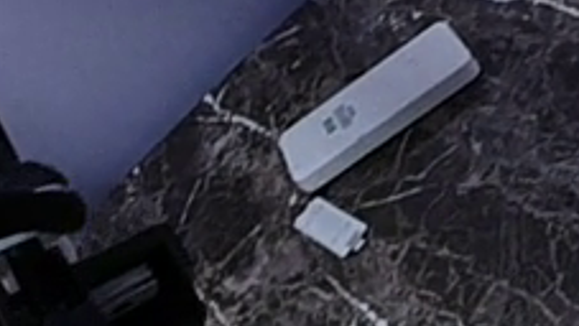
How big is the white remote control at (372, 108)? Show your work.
Real span: about 13.7 cm
Edges: (288, 169), (463, 45)
Span in pixels = sqrt((463 - 288)^2 + (169 - 45)^2) = 214 px
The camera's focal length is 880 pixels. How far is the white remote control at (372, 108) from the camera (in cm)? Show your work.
Depth = focal length * real span / span in pixels = 880 * 13.7 / 214 = 56.3 cm
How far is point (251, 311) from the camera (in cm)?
53.7
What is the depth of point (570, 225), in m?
0.437
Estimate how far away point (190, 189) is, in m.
0.648
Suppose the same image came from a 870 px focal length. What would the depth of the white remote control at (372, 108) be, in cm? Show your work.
Depth = focal length * real span / span in pixels = 870 * 13.7 / 214 = 55.7 cm
